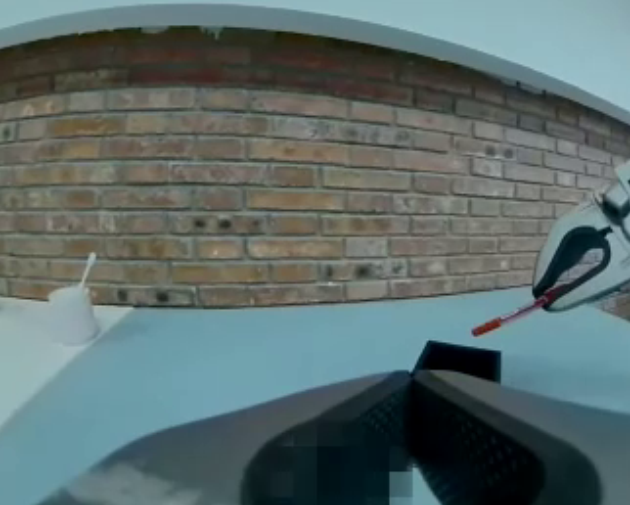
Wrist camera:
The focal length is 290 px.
depth at the pen holder near (458, 359)	0.299 m
closer to camera (pixel (511, 92) vs pixel (411, 335))	pixel (411, 335)
pixel (415, 359) depth estimate	0.480 m
depth to pixel (384, 91)	0.653 m
range to pixel (351, 208)	0.711 m
